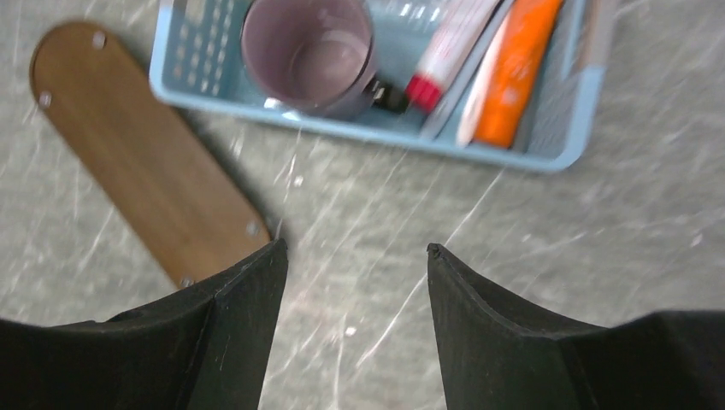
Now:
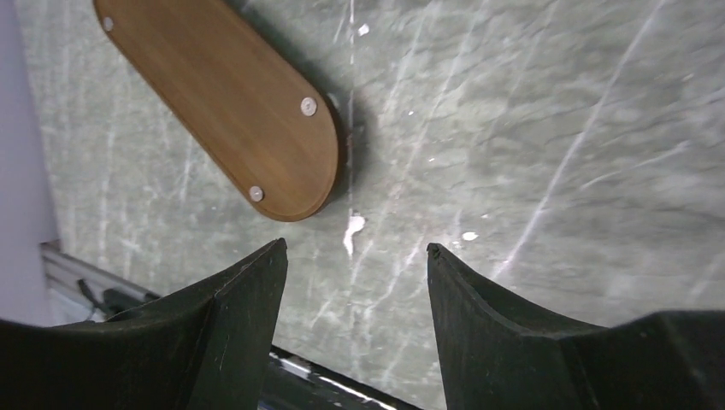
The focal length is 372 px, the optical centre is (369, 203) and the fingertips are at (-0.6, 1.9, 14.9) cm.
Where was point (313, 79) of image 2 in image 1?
[253, 201]
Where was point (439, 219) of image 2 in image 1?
[331, 318]
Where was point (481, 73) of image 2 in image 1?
[373, 230]
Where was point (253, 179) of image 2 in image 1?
[186, 271]
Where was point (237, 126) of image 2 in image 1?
[180, 226]
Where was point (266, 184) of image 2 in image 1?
[198, 277]
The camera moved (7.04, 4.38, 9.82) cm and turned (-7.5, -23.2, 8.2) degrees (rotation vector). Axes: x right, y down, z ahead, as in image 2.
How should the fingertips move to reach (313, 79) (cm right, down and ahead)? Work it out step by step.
Match in image 1: (253, 201)
Lens distortion: small
With the camera's turn undone = (253, 201) rotated by (7.5, 23.2, -8.2) degrees = (404, 158)
Parallax in x = 404 - 313 = 91 px
Pixels from centre = 404 - 369 = 35 px
Depth = (focal length * move right - pixels from centre * move ahead) / parallax = (372 * 7.04 - 35 * 9.82) / 91 = (2618.88 - 343.7) / 91 = 2275.18 / 91 = 25.0 cm
Right of the camera = (x - centre x) * depth / focal length = (313 - 369) * 25.0 / 372 = -3.8 cm
Down from the camera = (y - centre y) * depth / focal length = (79 - 203) * 25.0 / 372 = -8.3 cm
Offset = (right, down, depth) - fingertips = (-3.8, -8.3, 25.0) - (-0.6, 1.9, 14.9) = (-3.2, -10.2, 10.1) cm
Between the fingers? no
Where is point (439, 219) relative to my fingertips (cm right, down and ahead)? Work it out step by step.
Match in image 1: (331, 318)
Lens distortion: small
With the camera's turn undone = (331, 318) rotated by (7.5, 23.2, -8.2) degrees = (498, 264)
Parallax in x = 498 - 439 = 59 px
Pixels from centre = 498 - 369 = 129 px
Depth = (focal length * move right - pixels from centre * move ahead) / parallax = (372 * 7.04 - 129 * 9.82) / 59 = (2618.88 - 1266.78) / 59 = 1352.1 / 59 = 22.9 cm
Right of the camera = (x - centre x) * depth / focal length = (439 - 369) * 22.9 / 372 = 4.3 cm
Down from the camera = (y - centre y) * depth / focal length = (219 - 203) * 22.9 / 372 = 1.0 cm
Offset = (right, down, depth) - fingertips = (4.3, 1.0, 22.9) - (-0.6, 1.9, 14.9) = (4.9, -0.9, 8.0) cm
Between the fingers? no
